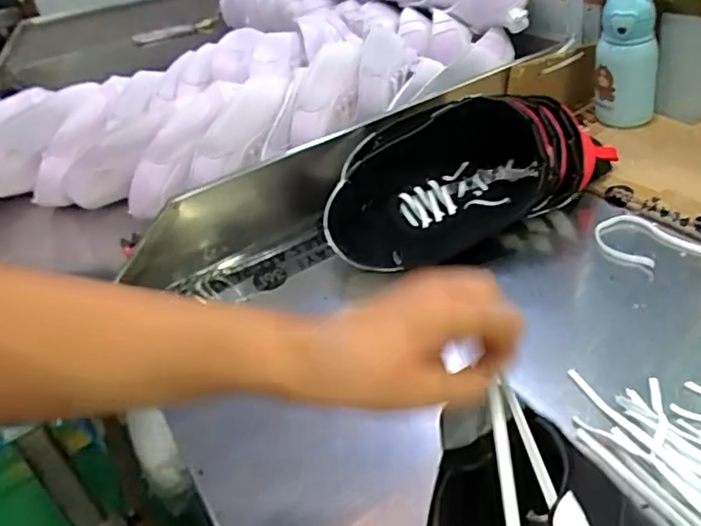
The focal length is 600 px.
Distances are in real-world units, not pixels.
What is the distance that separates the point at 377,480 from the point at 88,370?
20.6cm

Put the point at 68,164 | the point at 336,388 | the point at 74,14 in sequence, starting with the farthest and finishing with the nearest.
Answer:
the point at 74,14 → the point at 68,164 → the point at 336,388

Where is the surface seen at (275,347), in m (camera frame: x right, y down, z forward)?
(-0.034, 0.041, 0.325)

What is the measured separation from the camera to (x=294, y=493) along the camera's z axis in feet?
1.49

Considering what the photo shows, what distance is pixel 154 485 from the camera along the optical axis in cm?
147.4

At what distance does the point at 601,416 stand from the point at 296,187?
0.43m

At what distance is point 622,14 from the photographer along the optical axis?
69.0 cm

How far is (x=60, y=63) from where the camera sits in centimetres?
164.0

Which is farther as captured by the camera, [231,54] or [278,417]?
[231,54]

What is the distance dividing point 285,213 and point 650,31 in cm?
52.0

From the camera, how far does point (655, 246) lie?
578mm

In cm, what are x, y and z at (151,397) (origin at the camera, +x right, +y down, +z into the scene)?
(-9.6, 6.5, 34.2)

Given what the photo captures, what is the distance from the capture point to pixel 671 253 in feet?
1.86

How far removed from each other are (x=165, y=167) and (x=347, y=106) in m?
0.23

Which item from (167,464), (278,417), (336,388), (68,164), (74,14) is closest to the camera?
(336,388)

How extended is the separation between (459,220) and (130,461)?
44.01 inches

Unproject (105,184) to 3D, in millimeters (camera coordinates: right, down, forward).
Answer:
(-295, -104, 810)

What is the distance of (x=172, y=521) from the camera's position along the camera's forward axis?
145.6 centimetres

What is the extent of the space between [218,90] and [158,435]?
0.93 m

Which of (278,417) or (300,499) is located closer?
(300,499)

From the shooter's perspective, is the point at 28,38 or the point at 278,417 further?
the point at 28,38

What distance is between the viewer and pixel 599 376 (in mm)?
468

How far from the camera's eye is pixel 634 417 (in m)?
0.42
